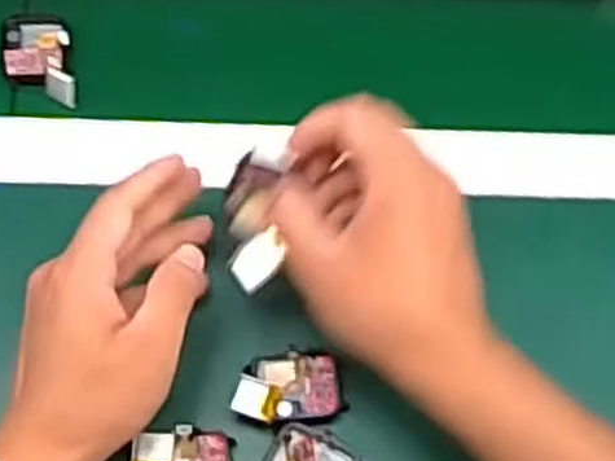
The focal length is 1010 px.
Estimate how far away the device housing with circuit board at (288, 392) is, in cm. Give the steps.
Edges: (230, 404), (345, 398)
True span ≈ 5.7 cm
Span in pixels = √((345 - 230)² + (404 - 398)²) = 115 px
Depth = focal length · true span / span in pixels = 1010 · 5.7 / 115 = 50.1 cm
